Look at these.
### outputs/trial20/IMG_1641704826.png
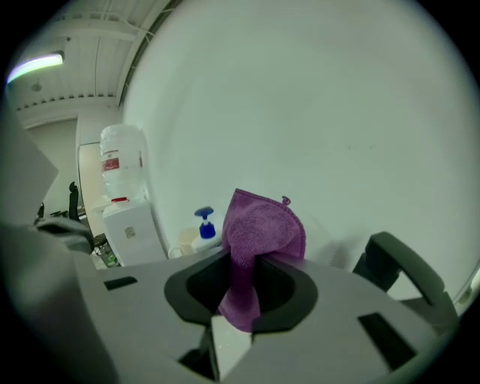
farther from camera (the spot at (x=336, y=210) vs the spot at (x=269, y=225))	The spot at (x=336, y=210).
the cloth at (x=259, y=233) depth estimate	9.1 centimetres.
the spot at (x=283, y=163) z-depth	15.4 centimetres.
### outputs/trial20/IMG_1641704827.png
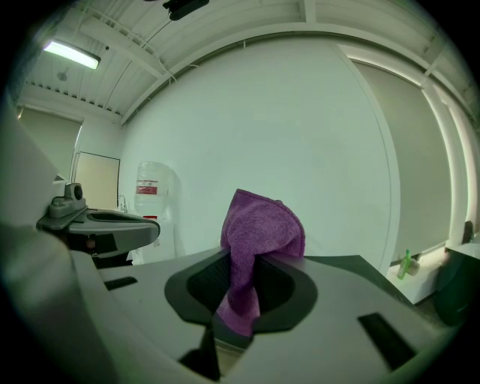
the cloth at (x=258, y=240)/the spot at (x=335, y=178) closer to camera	The cloth at (x=258, y=240).
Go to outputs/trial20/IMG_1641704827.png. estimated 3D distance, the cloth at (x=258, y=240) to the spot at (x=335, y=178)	61.3 centimetres.
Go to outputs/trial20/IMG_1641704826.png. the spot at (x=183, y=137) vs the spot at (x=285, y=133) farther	The spot at (x=183, y=137).
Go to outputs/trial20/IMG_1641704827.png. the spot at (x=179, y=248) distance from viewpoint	83.9 centimetres.
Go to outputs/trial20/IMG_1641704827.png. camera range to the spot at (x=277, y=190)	58.4 centimetres.
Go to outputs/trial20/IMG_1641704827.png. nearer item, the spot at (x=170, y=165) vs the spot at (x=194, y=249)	The spot at (x=194, y=249).
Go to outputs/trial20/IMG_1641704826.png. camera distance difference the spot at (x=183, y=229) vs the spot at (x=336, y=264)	25.4 centimetres.
